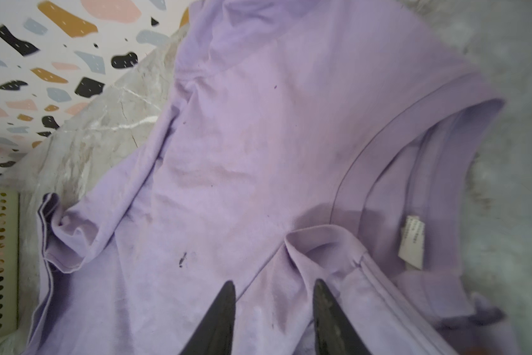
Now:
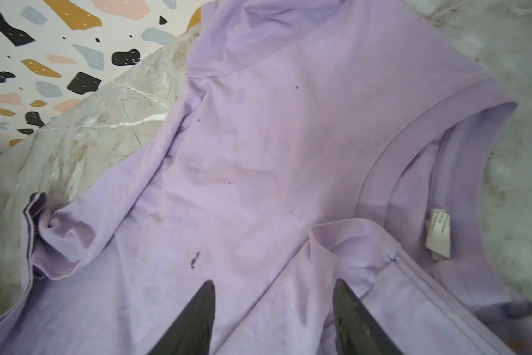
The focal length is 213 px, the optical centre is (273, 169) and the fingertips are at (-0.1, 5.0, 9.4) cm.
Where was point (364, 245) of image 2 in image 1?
[334, 250]
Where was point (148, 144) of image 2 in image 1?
[142, 146]
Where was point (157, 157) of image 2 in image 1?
[149, 159]
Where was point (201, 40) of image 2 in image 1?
[187, 41]
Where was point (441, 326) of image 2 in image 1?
[399, 338]
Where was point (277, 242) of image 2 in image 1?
[255, 245]
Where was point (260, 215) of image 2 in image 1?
[240, 218]
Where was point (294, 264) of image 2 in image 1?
[270, 268]
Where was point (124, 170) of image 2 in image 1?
[122, 171]
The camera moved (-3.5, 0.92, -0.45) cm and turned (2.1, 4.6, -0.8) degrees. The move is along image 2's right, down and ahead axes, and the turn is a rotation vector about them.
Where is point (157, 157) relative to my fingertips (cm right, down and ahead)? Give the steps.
Match in image 1: (149, 159)
Lens distortion: small
Without the rotation = (149, 159) rotated by (-2.1, -4.6, 0.8) degrees = (125, 165)
Shift in x = 125 - 157 = -32 px
Pixels from centre = 125 - 273 = -148 px
Depth = (focal length * move right - pixels from centre * move ahead) / shift = (213 * (-3.5) - (-148) * (-0.45)) / (-32) = (-745.5 - 66.6) / (-32) = -812.1 / (-32) = 25.4 cm
Right of the camera = (x - centre x) * depth / focal length = (157 - 273) * 25.4 / 213 = -13.8 cm
Down from the camera = (y - centre y) * depth / focal length = (157 - 169) * 25.4 / 213 = -1.4 cm
From the fingertips = (right, down, depth) - fingertips = (-13.8, -1.4, 25.4) - (-0.1, 5.0, 9.4) = (-13.7, -6.4, 16.0) cm
Between the fingers? no
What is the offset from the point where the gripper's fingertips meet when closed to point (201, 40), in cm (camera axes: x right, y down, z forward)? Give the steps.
Match in image 1: (187, 41)
Lens distortion: small
Without the rotation = (187, 41) rotated by (-2.1, -4.6, 0.8) degrees = (170, 46)
Shift in x = 170 - 201 = -31 px
Pixels from centre = 170 - 273 = -103 px
Depth = (focal length * move right - pixels from centre * move ahead) / shift = (213 * (-3.5) - (-103) * (-0.45)) / (-31) = (-745.5 - 46.35) / (-31) = -791.85 / (-31) = 25.5 cm
Right of the camera ~ -8.7 cm
Down from the camera ~ -14.4 cm
From the fingertips = (right, down, depth) - fingertips = (-8.7, -14.4, 25.5) - (-0.1, 5.0, 9.4) = (-8.6, -19.4, 16.1) cm
Between the fingers? no
